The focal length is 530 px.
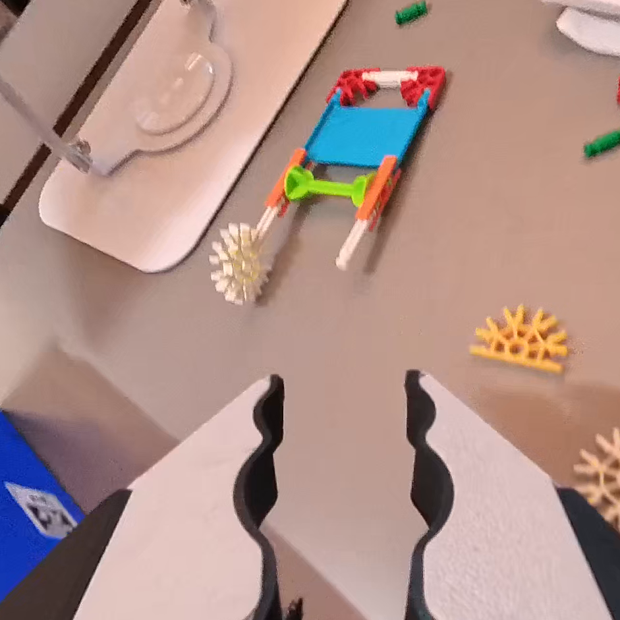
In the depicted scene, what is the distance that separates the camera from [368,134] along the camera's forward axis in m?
0.31

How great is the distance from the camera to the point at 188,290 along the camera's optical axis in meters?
0.32

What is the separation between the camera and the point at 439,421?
0.351 feet

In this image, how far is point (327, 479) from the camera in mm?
227

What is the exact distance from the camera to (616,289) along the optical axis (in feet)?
0.70

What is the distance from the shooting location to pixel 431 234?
0.872 feet

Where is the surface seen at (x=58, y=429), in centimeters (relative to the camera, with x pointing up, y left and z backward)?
(-7.5, 14.9, -31.8)

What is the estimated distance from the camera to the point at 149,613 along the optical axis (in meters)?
0.07

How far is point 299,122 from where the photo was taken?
346mm

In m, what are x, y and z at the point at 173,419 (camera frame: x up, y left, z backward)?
(-0.061, 0.073, -0.282)

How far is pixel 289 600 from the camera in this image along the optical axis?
0.21m

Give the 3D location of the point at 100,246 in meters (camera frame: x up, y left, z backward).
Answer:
(0.034, 0.135, -0.373)
